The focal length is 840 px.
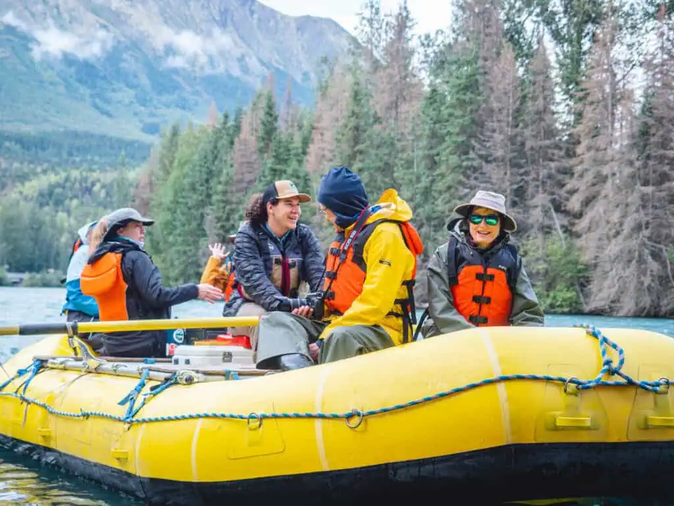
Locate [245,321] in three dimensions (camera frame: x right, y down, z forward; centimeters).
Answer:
(-65, 49, 596)

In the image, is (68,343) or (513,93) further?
(513,93)

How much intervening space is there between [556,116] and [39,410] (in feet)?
109

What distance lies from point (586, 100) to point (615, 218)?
20.3 feet

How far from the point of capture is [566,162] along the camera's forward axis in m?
35.0

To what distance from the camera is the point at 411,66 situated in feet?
154

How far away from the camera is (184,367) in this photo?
602 centimetres

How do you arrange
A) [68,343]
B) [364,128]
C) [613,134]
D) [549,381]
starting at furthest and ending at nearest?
[364,128], [613,134], [68,343], [549,381]

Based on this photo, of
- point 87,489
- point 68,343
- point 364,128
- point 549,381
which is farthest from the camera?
point 364,128

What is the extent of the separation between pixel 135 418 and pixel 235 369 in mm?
689

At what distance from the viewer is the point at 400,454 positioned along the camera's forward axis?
14.0 feet

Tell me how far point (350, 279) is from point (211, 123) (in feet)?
236

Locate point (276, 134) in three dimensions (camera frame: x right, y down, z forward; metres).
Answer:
(-3.83, -7.47, 53.00)

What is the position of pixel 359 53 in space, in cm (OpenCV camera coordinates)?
(139, -1219, 5147)

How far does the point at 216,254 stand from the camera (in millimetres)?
7902

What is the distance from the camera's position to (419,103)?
4344cm

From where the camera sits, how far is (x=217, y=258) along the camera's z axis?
789cm

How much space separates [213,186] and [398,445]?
182 feet

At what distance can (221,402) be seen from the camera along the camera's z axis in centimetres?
475

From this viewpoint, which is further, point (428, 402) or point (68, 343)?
point (68, 343)

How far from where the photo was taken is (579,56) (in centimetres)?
3934

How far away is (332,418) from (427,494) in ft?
2.03

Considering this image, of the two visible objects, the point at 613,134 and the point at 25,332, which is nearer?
the point at 25,332
